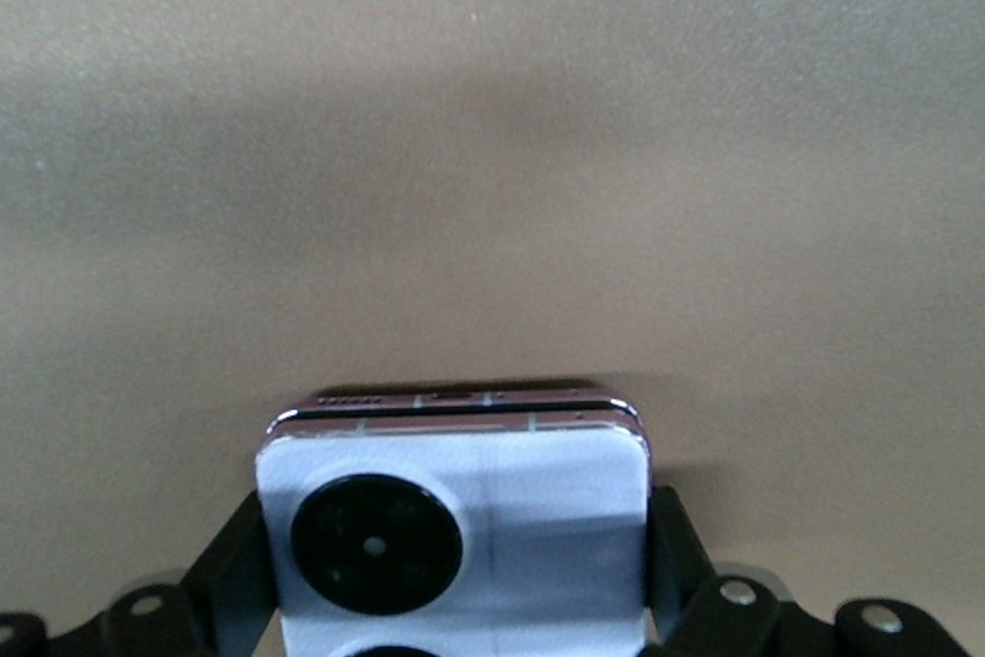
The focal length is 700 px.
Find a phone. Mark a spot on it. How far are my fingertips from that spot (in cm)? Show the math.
Where the fingertips would meet: pixel (463, 507), depth ≈ 16.4 cm
Phone: pixel (452, 537), depth ≈ 12.8 cm
Forward = object depth - fingertip depth = 12.8 - 16.4 = -3.6 cm
Right of the fingertips ≈ 0.0 cm
Down from the fingertips ≈ -0.7 cm
Total distance = √(forward² + right² + down²) = √((-3.6)² + 0.0² + (-0.7)²) = 3.7 cm
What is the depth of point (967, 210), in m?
0.134
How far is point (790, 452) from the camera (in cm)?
14.9
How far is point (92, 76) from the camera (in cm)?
12.5
